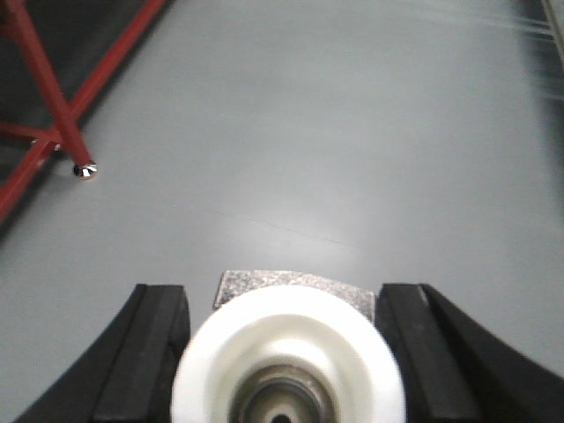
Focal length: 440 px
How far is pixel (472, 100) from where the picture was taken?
About 186 centimeters.
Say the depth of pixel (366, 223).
About 144 centimeters.
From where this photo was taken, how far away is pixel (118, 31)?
About 194 centimeters.
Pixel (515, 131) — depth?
About 176 centimeters.
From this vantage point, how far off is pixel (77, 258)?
About 129 centimeters.
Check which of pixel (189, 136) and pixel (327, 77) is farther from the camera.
Pixel (327, 77).
